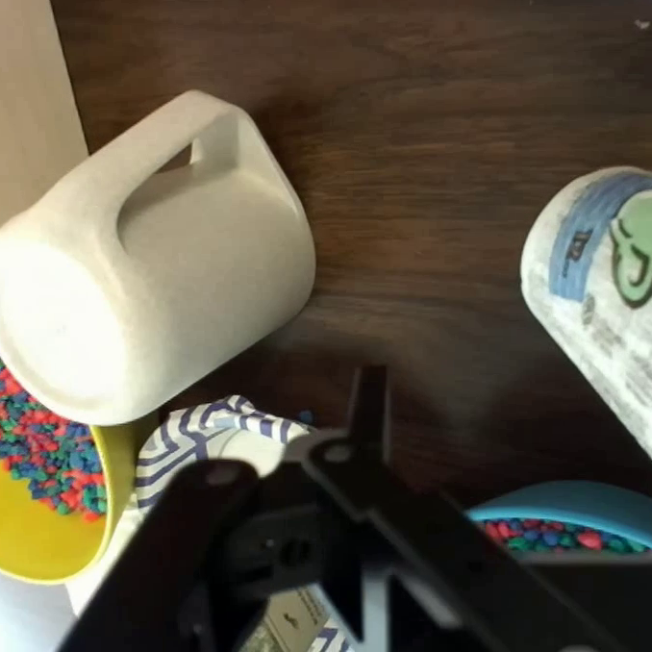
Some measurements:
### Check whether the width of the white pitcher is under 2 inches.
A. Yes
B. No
B. No

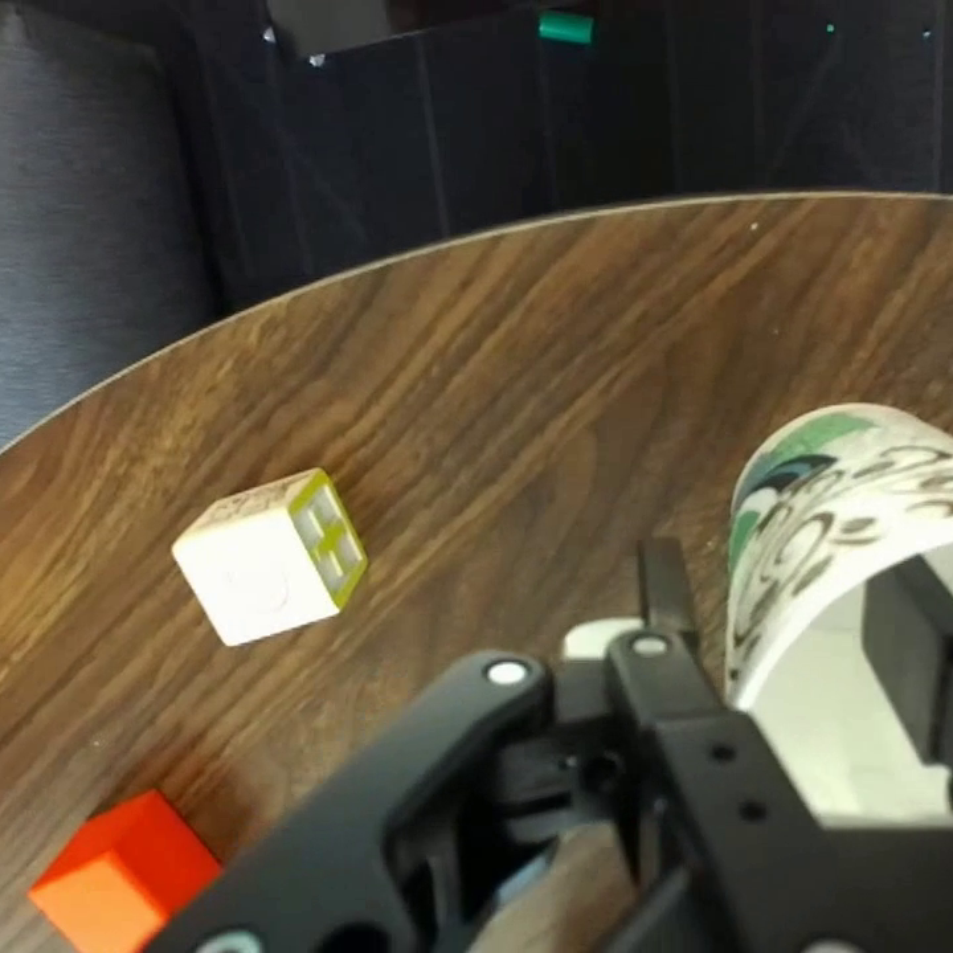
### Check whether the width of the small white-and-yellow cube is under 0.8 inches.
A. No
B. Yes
A. No

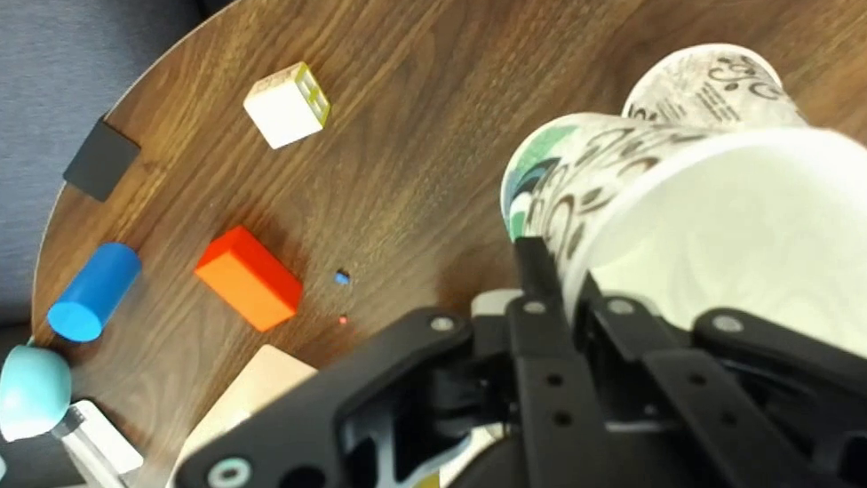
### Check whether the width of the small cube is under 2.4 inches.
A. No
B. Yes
B. Yes

